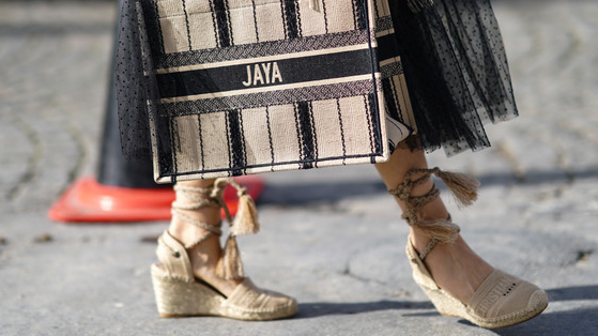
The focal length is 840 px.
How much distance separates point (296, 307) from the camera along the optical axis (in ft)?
7.33

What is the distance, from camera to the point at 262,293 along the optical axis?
221 cm

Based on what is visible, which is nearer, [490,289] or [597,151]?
[490,289]

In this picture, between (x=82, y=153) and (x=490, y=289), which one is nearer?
(x=490, y=289)

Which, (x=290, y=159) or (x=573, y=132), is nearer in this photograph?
(x=290, y=159)

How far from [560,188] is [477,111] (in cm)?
130

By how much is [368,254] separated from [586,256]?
2.16ft

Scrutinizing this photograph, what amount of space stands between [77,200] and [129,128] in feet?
4.53

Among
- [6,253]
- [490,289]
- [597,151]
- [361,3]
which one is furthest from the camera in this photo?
[597,151]

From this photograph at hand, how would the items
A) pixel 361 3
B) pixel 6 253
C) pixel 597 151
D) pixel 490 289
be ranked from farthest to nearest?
pixel 597 151 > pixel 6 253 > pixel 490 289 > pixel 361 3

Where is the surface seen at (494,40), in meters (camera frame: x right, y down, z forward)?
(0.47, -0.31, 2.01)

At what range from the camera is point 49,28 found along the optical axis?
5.81 meters

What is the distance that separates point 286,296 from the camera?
2.23 metres

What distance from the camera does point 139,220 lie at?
10.1 feet

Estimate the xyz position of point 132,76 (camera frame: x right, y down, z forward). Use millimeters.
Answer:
(-367, -201, 1861)

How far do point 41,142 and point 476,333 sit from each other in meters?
2.56

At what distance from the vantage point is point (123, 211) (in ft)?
10.1

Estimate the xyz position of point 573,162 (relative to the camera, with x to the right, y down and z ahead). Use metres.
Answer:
(1.12, -0.02, 3.38)

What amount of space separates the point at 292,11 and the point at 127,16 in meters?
0.37

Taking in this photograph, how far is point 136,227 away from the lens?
9.98 ft

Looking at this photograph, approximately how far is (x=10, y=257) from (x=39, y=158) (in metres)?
1.08

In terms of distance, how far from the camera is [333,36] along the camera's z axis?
1.68 m

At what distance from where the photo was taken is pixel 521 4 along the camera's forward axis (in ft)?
18.5
